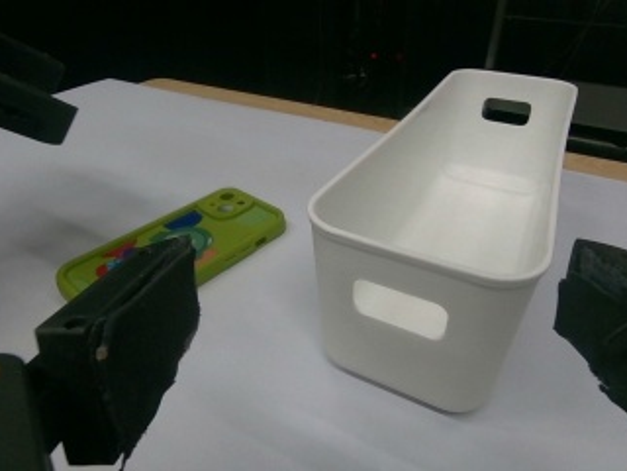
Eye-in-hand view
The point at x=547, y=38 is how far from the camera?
150.4 cm.
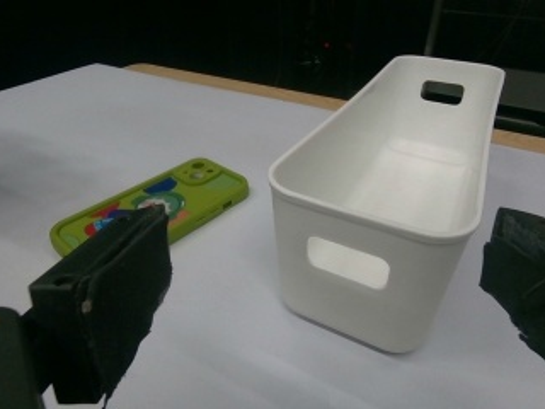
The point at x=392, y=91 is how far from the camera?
35.8 cm.
